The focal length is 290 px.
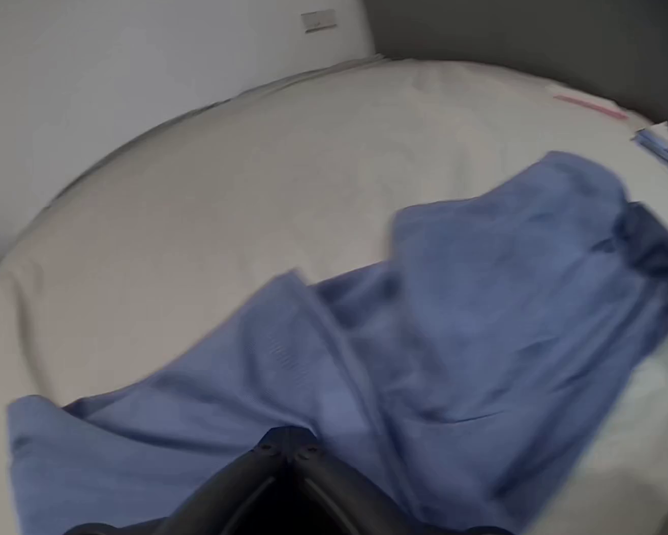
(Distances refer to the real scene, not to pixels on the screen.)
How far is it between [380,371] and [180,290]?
162mm

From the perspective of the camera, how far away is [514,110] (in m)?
0.39

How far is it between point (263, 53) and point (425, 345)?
1.43 metres

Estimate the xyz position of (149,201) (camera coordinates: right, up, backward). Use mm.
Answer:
(-272, 108, -370)

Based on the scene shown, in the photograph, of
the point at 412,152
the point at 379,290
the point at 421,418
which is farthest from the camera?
the point at 412,152

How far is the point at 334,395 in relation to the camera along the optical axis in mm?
118

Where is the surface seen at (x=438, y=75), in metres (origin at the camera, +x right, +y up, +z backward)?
(0.296, 0.525, -0.657)

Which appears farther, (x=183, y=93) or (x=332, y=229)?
(x=183, y=93)

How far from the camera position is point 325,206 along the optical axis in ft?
0.81

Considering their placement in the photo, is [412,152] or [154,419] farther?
[412,152]

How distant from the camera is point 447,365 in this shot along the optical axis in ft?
0.40

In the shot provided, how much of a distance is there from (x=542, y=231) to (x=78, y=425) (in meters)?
0.34

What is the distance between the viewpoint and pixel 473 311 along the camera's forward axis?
0.460 feet

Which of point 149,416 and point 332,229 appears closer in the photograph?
point 149,416

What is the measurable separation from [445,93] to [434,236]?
0.47 m

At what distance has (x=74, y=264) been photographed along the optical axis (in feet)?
0.97

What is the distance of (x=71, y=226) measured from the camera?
44.2cm

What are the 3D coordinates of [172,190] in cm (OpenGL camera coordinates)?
(-23.2, 12.0, -37.3)

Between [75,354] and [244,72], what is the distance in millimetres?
1335

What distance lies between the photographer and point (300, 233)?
0.22m

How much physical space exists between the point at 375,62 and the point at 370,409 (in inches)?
53.36

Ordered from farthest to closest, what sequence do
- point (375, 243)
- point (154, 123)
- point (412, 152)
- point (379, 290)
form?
1. point (154, 123)
2. point (412, 152)
3. point (375, 243)
4. point (379, 290)

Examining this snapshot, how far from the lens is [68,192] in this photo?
823 millimetres
